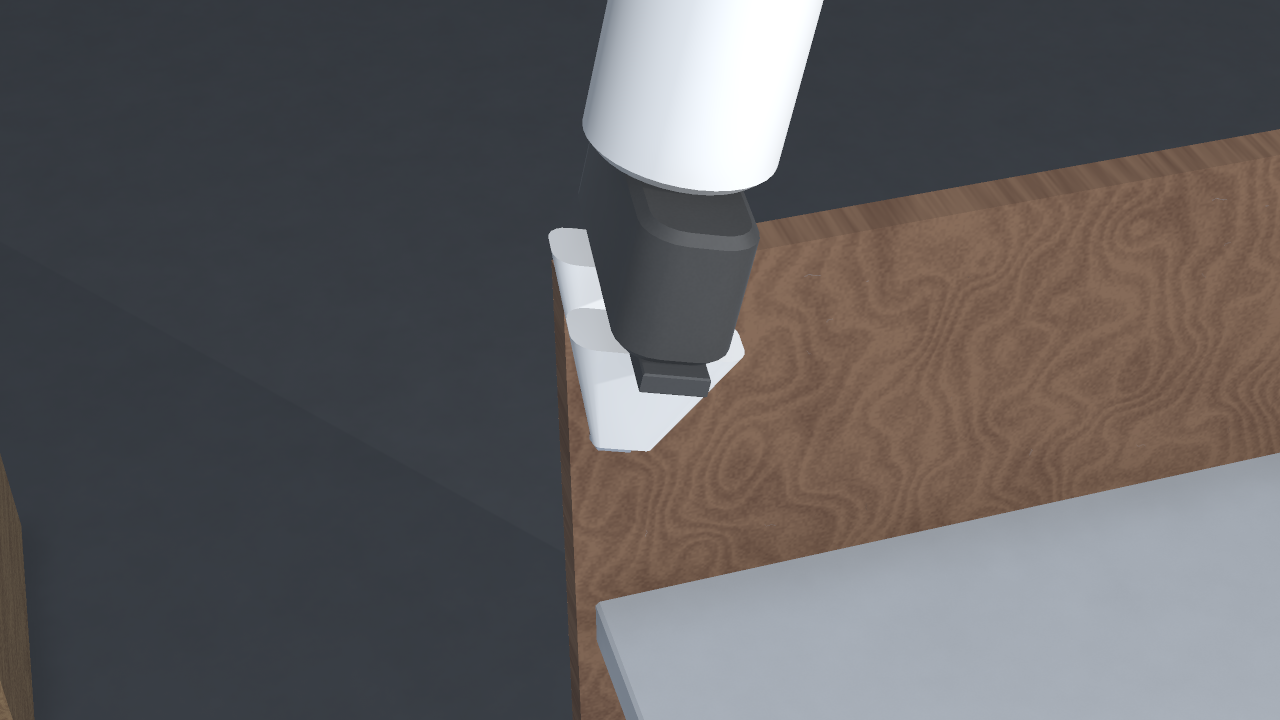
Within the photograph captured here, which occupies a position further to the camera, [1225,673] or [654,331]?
[1225,673]

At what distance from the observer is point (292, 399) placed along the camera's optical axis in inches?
90.26

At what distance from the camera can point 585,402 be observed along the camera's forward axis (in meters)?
0.540

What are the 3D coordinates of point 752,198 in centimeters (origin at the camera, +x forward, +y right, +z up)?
(260.4, 15.1, 21.6)

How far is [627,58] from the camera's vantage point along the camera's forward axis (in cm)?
49.0

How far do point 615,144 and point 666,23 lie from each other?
38 mm

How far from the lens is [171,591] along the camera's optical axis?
2054 millimetres

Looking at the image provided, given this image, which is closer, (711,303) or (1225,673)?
(711,303)

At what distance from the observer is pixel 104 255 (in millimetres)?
2517

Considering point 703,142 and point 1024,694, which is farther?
point 1024,694

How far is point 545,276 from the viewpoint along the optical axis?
247.4 cm

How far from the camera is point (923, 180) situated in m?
2.634

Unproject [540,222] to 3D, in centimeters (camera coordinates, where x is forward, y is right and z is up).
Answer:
(256.6, -13.1, 18.1)

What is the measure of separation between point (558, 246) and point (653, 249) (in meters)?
0.076

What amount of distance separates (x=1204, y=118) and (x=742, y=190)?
2.385m

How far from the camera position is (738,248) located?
0.490 m

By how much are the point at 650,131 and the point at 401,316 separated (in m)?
1.943

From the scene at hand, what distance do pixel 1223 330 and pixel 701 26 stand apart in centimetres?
58.7

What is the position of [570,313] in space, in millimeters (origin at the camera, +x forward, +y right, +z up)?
(531, -19, 13)

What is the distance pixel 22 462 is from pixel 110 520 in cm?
15.3

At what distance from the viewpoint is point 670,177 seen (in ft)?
1.634
